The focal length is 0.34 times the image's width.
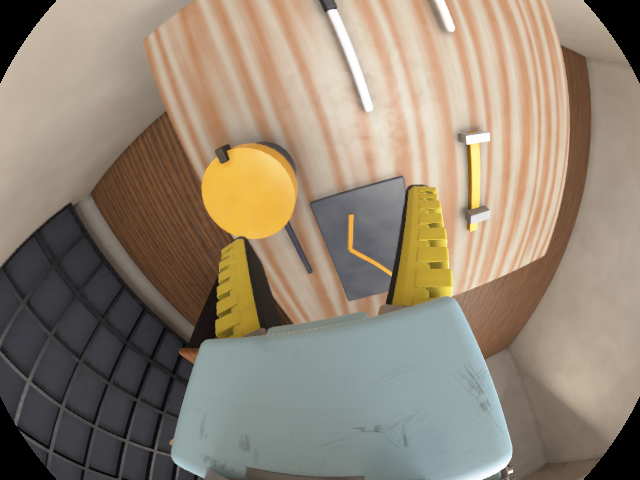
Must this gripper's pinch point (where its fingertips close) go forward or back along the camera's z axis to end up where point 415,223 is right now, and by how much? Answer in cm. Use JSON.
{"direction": "back", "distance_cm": 5.1}

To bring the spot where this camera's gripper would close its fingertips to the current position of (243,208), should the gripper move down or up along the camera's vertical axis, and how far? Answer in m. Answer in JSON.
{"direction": "up", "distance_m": 0.031}

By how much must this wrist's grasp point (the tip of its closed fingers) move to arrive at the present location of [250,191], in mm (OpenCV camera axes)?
(-85, -48, 94)

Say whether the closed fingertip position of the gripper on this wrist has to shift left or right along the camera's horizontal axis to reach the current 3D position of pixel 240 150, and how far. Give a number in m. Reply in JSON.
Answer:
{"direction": "left", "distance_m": 0.091}

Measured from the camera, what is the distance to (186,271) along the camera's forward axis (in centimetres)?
147.2

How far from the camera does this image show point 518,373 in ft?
7.523

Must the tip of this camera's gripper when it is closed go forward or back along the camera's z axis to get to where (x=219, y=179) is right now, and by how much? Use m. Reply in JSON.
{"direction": "forward", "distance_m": 0.084}

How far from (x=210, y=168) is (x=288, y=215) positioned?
0.363 feet

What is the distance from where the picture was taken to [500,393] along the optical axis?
222.8 cm

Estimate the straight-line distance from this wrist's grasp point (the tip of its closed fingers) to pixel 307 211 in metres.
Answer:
0.223

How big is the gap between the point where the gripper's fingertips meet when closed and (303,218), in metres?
0.230

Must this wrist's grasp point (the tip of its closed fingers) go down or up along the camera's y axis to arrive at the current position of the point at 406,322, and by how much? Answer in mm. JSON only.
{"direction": "down", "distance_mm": 26}

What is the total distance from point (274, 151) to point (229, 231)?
0.119 metres

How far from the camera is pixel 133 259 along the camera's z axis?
142.3 cm

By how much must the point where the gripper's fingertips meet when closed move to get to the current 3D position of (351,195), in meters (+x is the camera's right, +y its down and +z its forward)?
(0.045, -0.063, 0.193)

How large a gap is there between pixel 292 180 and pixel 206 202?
114 millimetres

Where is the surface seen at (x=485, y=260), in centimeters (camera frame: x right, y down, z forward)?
(41.5, 5.1, 42.5)

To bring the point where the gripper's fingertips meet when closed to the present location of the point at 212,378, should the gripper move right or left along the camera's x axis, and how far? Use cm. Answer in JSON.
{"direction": "left", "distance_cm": 3.5}

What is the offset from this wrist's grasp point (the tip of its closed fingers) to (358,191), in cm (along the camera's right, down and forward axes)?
(5.6, -6.9, 18.9)

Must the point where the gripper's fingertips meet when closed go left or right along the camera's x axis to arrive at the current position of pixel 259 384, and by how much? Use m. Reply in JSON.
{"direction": "left", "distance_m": 0.019}
